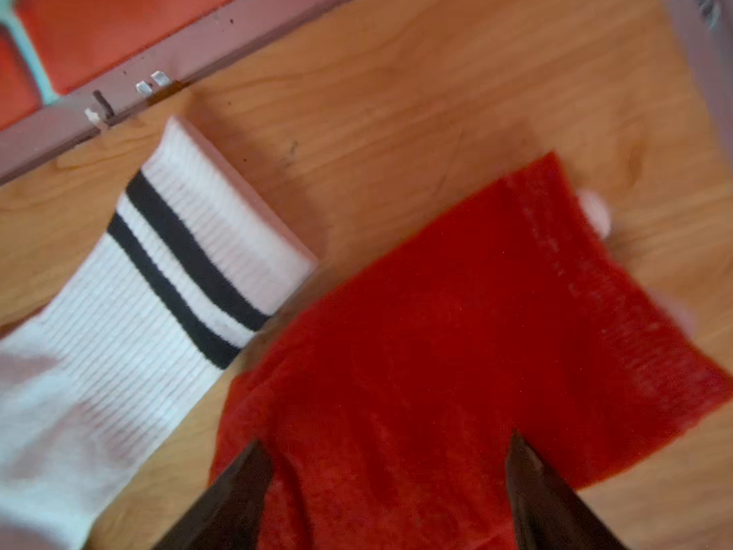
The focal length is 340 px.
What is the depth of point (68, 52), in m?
0.144
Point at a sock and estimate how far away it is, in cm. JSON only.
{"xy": [59, 408], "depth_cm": 12.8}
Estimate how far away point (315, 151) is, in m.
0.124
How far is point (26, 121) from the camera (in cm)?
14.9
